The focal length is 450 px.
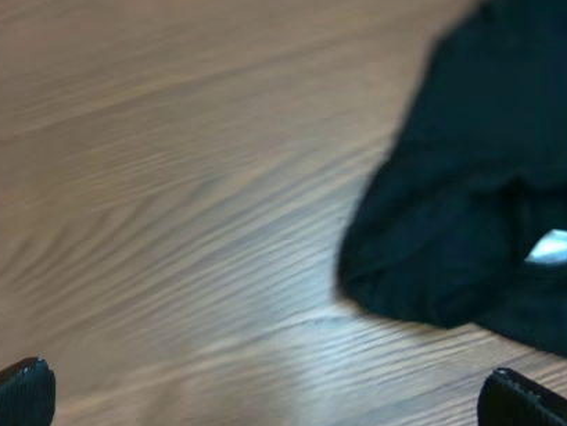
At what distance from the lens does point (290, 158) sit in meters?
0.351

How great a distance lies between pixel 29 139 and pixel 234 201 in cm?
17.7

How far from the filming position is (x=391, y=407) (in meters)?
0.290

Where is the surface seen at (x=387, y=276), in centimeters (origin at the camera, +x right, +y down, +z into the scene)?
(6.9, 4.3, 30.2)

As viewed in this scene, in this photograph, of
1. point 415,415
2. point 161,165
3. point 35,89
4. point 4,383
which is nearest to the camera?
point 4,383

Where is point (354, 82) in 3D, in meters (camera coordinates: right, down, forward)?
(0.058, -0.107, 0.376)

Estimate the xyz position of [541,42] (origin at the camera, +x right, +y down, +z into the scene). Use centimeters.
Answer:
(21.8, -14.4, 38.9)

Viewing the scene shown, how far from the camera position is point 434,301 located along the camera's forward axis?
0.988 ft

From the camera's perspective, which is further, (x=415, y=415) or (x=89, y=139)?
(x=89, y=139)

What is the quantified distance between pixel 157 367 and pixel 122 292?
5.8 centimetres

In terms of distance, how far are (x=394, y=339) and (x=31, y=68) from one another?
36.7 cm

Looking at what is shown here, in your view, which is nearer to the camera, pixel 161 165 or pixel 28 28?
pixel 161 165

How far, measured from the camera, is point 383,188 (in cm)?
33.6

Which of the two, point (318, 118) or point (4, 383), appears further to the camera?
point (318, 118)

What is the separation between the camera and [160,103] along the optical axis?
369 mm

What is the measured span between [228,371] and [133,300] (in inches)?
3.26

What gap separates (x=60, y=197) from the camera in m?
0.339

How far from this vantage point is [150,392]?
29.1cm

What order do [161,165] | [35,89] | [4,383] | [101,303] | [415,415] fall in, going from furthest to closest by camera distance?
[35,89] > [161,165] > [101,303] > [415,415] > [4,383]

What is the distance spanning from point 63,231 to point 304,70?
23.1cm

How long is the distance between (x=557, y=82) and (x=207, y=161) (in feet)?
0.962

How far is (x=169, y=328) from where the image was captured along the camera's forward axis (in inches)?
12.05

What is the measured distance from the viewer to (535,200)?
0.327 meters
